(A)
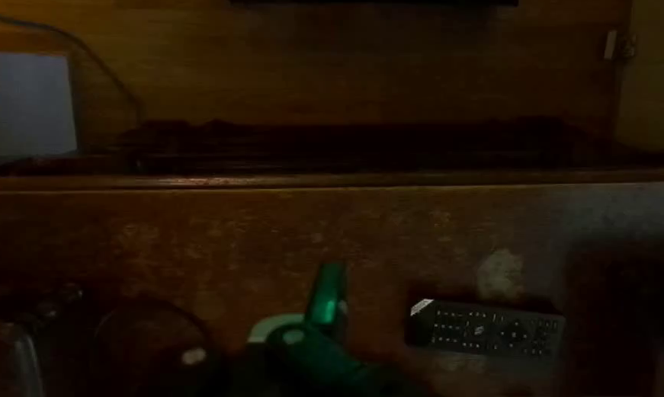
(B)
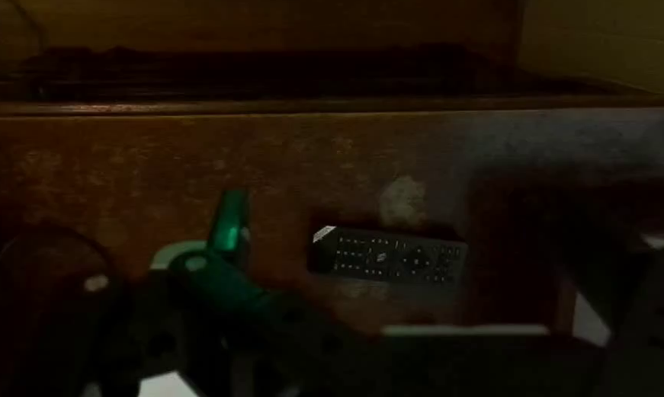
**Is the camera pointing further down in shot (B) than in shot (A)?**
yes

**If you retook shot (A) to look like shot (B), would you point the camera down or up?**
down

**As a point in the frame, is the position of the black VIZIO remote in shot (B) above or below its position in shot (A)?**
above

